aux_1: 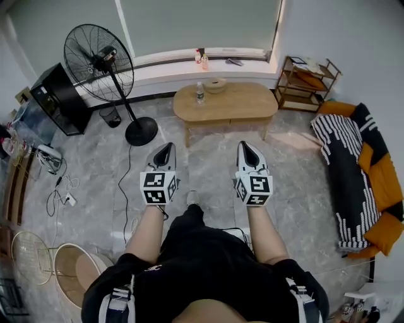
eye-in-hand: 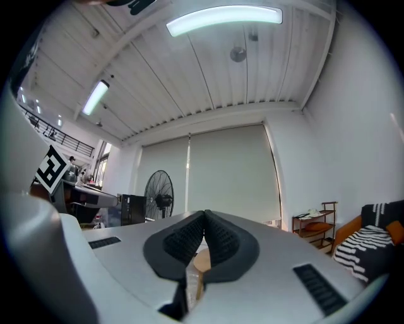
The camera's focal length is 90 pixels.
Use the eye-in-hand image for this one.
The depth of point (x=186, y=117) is 7.8 ft.
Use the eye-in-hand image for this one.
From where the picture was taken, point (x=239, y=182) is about 5.9 ft away.
